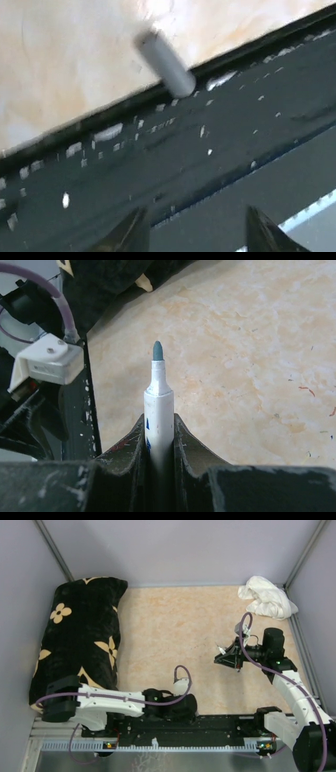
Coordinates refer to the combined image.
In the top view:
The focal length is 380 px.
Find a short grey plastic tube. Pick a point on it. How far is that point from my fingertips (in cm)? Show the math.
Where the fingertips would meet: pixel (197, 217), depth ≈ 14.9 cm
Short grey plastic tube: pixel (164, 63), depth ≈ 17.6 cm
Ahead = object depth − fingertip depth = 17.6 − 14.9 = 2.7 cm
Right of the fingertips ≈ -1.5 cm
Down from the fingertips ≈ -6.8 cm
Distance = √(ahead² + right² + down²) = √(2.7² + (-1.5)² + (-6.8)²) = 7.5 cm
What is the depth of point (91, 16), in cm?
15.6
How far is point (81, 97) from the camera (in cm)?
16.9
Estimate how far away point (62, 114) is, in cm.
16.8
